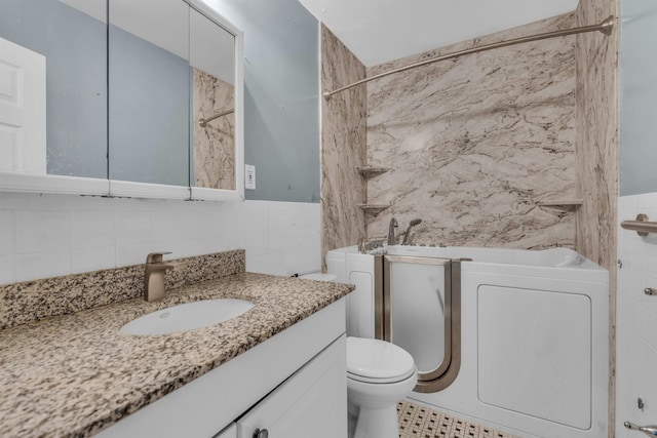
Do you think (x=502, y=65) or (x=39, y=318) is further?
(x=502, y=65)

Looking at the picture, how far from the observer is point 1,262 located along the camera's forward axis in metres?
0.73

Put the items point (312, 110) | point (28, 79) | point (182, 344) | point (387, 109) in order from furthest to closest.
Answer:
1. point (387, 109)
2. point (312, 110)
3. point (28, 79)
4. point (182, 344)

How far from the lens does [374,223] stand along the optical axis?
2.91 metres

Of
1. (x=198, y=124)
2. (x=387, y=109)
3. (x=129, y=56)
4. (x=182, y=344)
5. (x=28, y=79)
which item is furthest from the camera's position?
(x=387, y=109)

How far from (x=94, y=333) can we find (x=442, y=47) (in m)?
3.02

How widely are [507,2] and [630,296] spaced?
201 centimetres

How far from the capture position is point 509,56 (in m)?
2.35

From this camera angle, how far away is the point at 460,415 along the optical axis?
174 centimetres

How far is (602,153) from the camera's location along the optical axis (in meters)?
1.53

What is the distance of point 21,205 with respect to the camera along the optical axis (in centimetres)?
77

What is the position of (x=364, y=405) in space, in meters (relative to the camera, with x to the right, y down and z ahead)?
(0.17, 0.86, 1.36)

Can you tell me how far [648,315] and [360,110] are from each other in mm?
2395

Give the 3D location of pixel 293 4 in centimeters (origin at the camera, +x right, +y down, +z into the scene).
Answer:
(-22, -136, 187)

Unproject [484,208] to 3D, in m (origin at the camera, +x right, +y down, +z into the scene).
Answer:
(1.29, -0.09, 2.44)

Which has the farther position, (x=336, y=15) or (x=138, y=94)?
(x=336, y=15)

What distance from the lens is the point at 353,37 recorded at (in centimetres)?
239

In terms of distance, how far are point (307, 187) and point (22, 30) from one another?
1383 millimetres

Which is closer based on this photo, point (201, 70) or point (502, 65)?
point (201, 70)

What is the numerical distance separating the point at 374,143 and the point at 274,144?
1.48 m

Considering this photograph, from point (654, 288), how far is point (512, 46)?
7.09ft

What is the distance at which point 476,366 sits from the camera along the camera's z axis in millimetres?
1712

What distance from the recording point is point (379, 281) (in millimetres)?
1979
